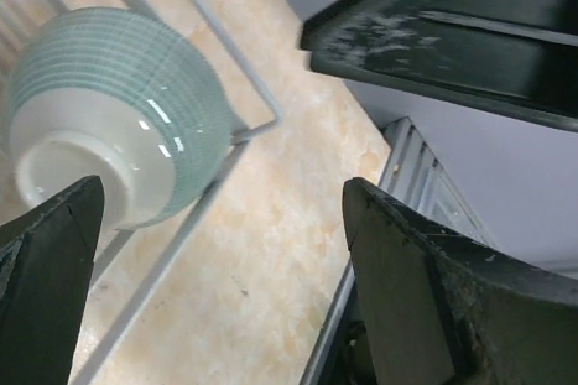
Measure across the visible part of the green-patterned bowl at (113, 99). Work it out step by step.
Real size ≈ 10.5 cm
Edges: (8, 88), (226, 148)
Size in pixels = √((226 − 8)² + (148 − 88)²) = 226 px
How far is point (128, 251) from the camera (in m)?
0.320
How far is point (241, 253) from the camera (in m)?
0.383
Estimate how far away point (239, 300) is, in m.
0.368
